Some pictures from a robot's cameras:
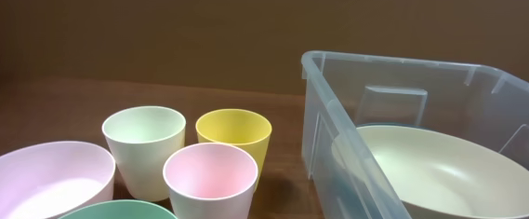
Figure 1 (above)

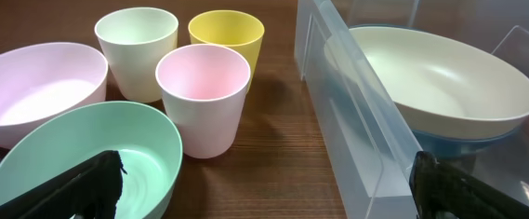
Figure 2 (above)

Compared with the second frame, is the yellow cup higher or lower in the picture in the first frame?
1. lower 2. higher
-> 1
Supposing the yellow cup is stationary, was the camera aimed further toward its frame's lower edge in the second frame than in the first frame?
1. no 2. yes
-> 2
